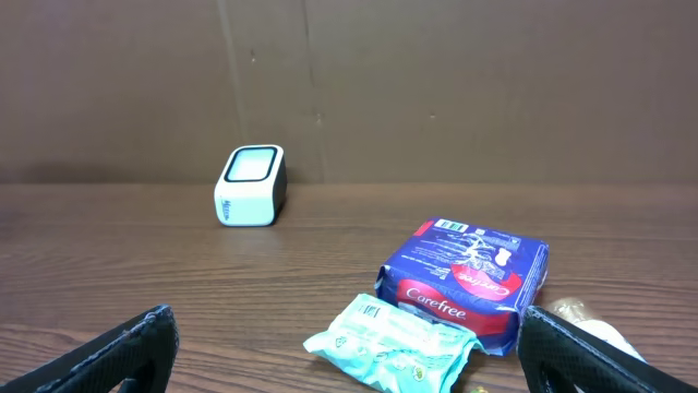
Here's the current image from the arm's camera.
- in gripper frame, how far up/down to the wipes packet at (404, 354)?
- Down by 15.2 centimetres.
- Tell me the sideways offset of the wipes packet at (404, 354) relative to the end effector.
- Right by 4.4 centimetres.
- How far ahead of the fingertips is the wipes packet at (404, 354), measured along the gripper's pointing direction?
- 12.4 centimetres.
